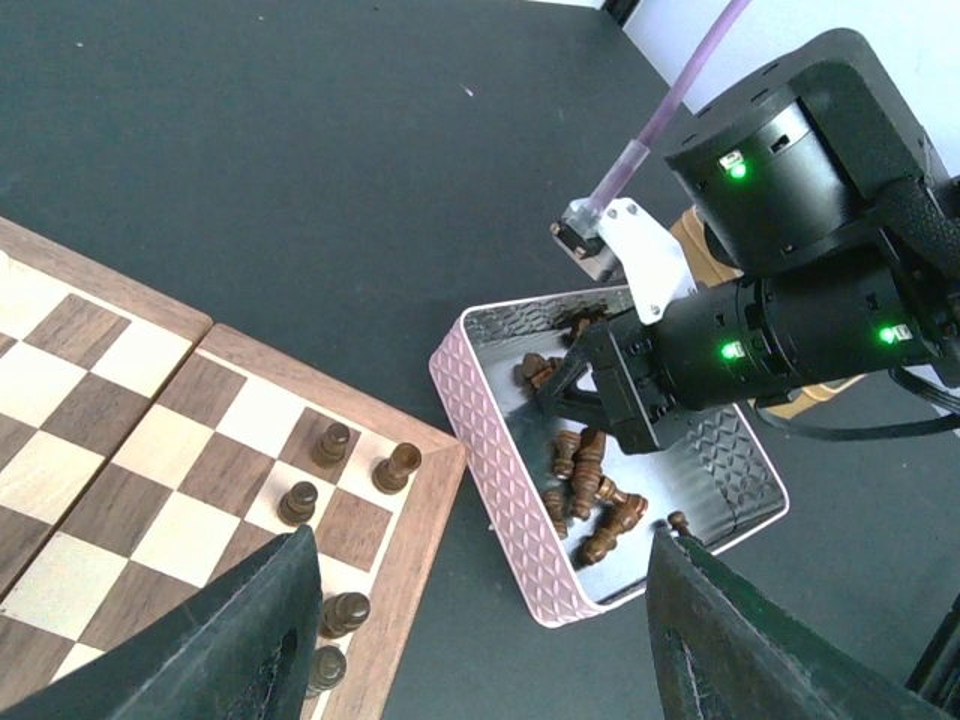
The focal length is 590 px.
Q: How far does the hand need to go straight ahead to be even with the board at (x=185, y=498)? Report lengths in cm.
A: 12.1 cm
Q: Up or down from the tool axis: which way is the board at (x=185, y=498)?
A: down
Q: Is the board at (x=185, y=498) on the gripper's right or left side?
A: left
